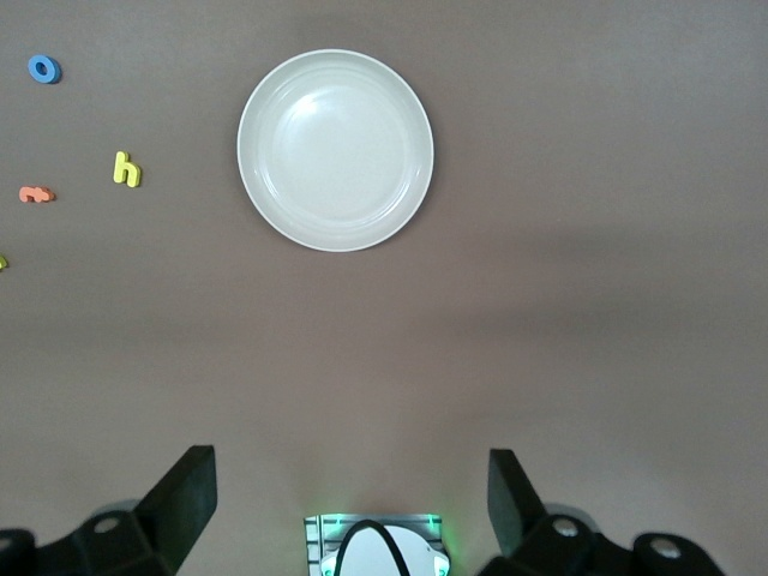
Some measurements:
**Question:** With depth held fixed, what translation aligns the gripper with the plate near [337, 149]?
a. right 3.7 cm, down 16.8 cm
b. right 3.7 cm, up 16.8 cm
c. left 3.7 cm, down 16.8 cm
d. left 3.7 cm, up 16.8 cm
**Answer:** d

**Question:** What's the remaining forward stroke to the plate?
a. 56.4 cm
b. 34.4 cm
**Answer:** b

